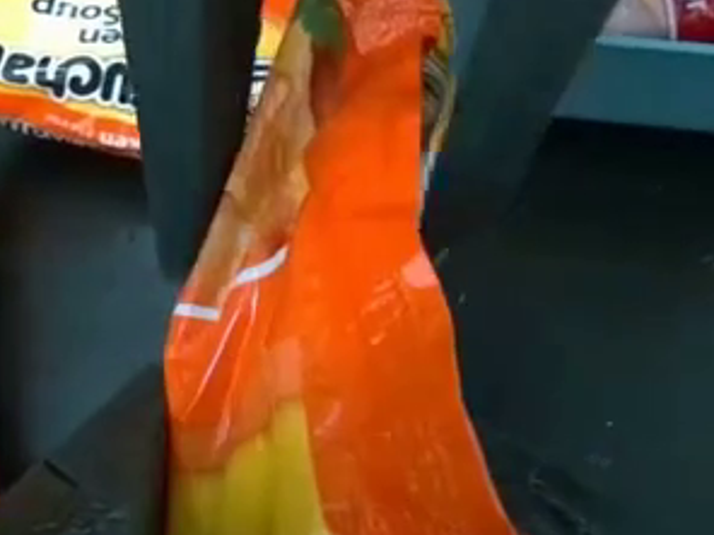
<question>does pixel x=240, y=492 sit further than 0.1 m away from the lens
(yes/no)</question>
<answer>No.</answer>
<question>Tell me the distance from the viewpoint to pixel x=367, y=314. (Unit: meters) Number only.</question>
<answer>0.071</answer>
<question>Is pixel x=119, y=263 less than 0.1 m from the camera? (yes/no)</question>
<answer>No.</answer>
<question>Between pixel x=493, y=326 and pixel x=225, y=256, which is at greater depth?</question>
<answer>pixel x=493, y=326</answer>
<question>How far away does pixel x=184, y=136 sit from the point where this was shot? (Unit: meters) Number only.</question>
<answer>0.090</answer>
